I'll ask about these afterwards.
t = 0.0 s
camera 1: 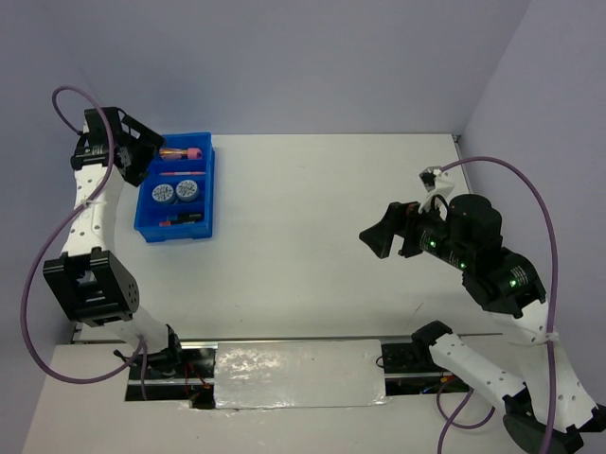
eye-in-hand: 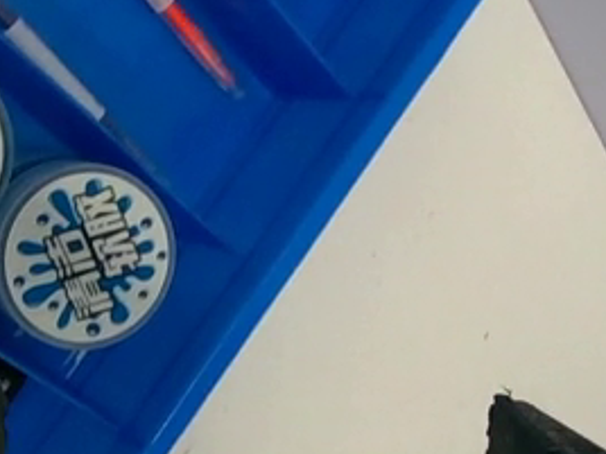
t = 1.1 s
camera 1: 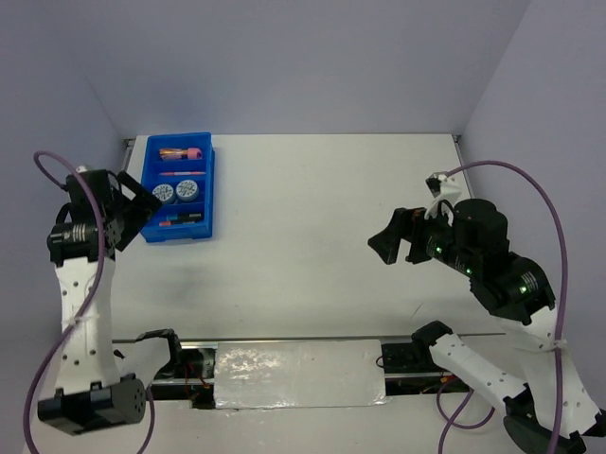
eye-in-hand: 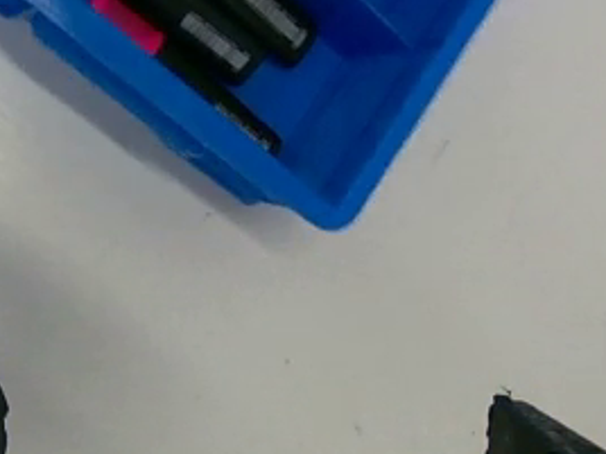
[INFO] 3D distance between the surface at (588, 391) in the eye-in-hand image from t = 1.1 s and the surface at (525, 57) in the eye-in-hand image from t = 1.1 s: 21 cm.
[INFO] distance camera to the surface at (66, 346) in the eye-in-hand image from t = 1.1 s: 39 cm.
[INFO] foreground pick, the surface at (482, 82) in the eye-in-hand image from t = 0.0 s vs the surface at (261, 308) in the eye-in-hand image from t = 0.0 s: The surface at (261, 308) in the eye-in-hand image from t = 0.0 s.
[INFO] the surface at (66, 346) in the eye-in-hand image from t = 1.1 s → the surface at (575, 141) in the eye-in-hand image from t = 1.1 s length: 31 cm.
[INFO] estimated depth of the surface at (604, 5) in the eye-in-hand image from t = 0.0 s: 49 cm.
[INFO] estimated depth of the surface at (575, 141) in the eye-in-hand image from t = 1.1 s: 51 cm.
